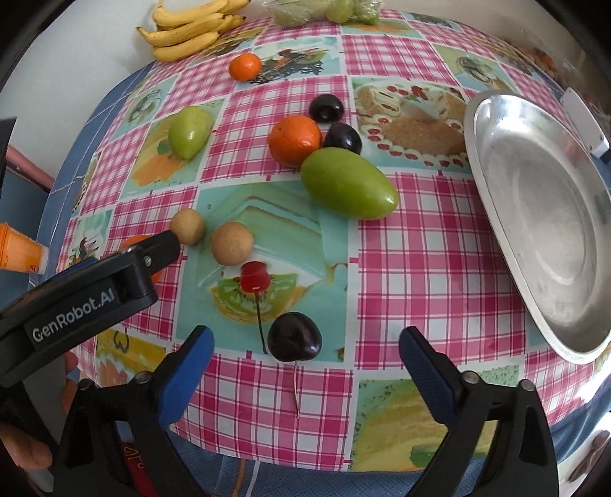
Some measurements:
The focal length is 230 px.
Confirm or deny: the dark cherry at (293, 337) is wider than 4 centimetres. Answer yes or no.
no
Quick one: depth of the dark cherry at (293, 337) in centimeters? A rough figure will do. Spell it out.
eleven centimetres
